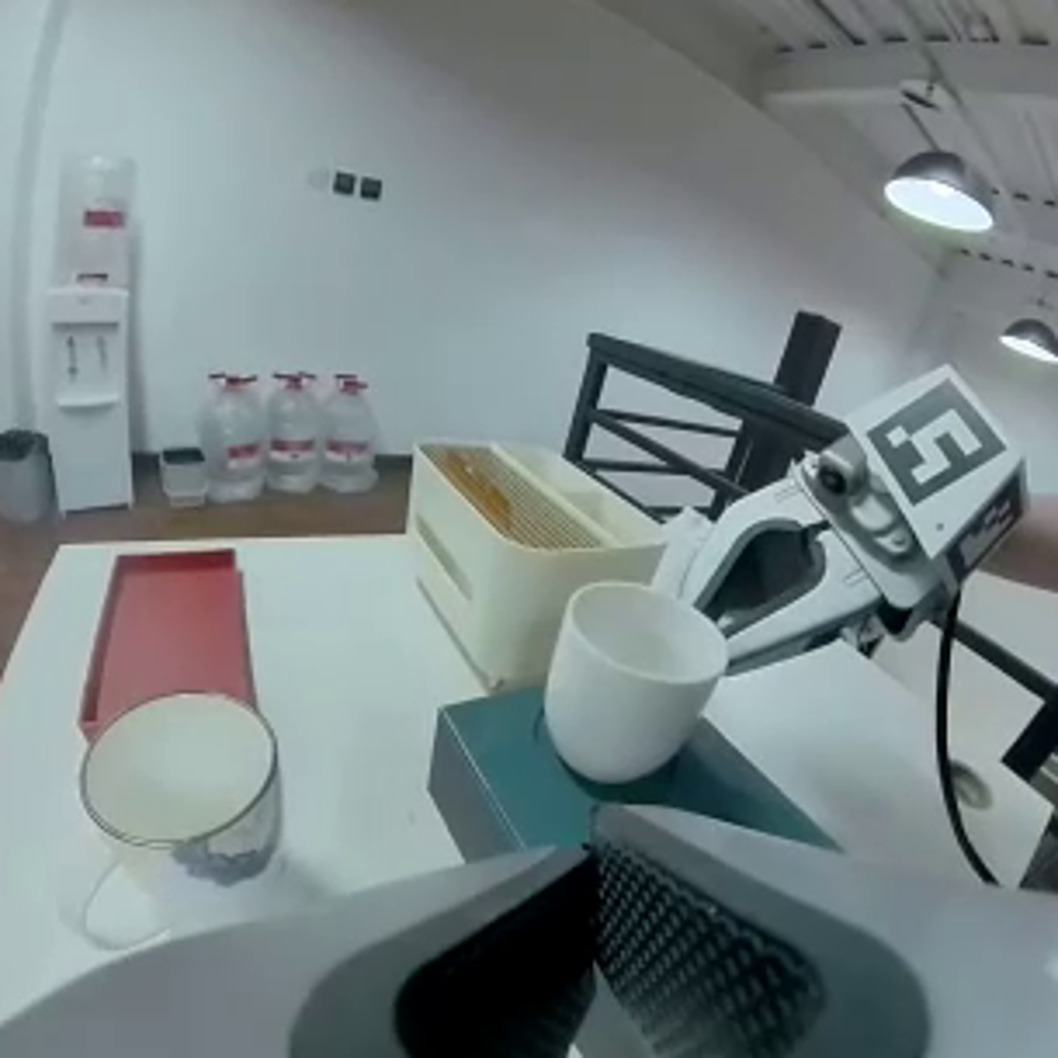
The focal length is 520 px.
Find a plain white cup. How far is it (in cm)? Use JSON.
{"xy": [601, 716], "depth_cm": 22.4}
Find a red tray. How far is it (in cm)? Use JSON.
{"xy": [168, 633], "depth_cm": 33.0}
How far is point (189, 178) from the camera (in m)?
1.505
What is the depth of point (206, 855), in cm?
14.7
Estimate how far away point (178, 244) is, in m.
1.612
